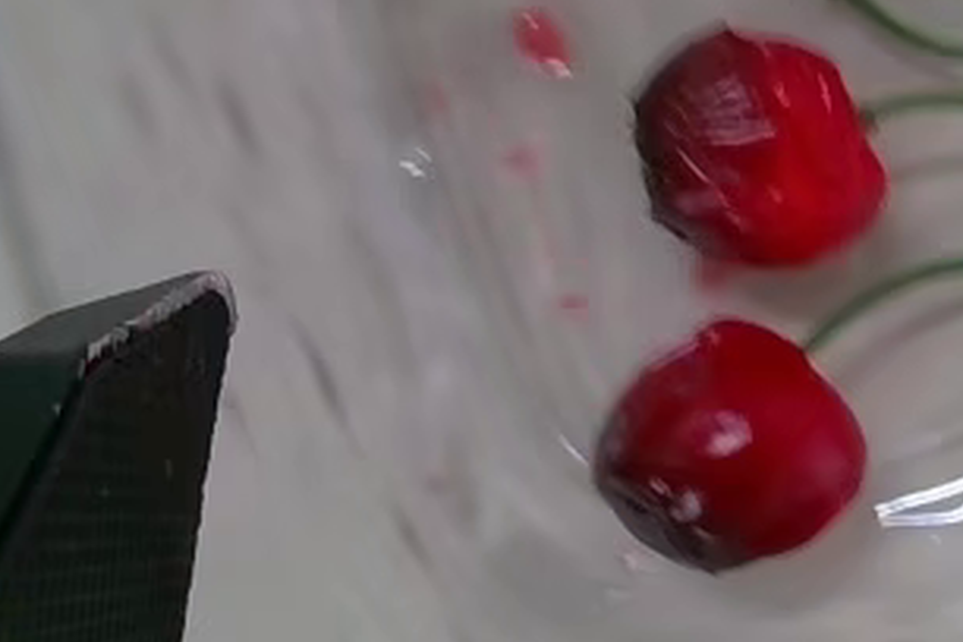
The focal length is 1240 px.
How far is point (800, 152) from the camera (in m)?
0.153
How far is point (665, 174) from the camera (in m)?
0.160
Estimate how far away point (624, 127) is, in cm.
17.6
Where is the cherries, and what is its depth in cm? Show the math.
Location: (760, 143)
Opposite edges: (703, 39), (800, 264)
Apparent size = √((800 − 703)² + (264 − 39)²) = 245 px
True size ≈ 3.2 cm
Distance from the camera = focal length × true size ÷ apparent size = 1240 × 3.2 ÷ 245 = 16.2 cm
